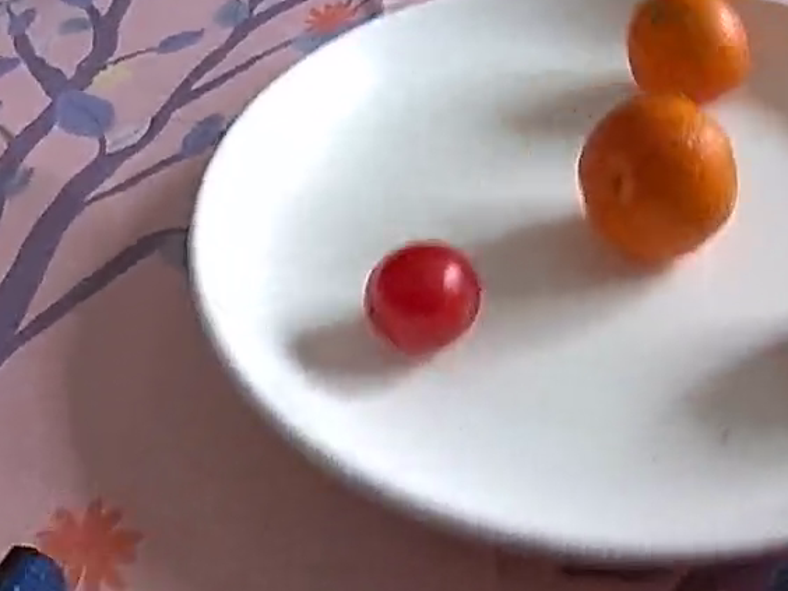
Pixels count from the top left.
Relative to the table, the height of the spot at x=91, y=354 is 0.0 centimetres.
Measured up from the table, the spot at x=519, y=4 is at 2.5 centimetres.
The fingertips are 6.7 centimetres off the table.
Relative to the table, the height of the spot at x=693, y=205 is 3.3 centimetres.
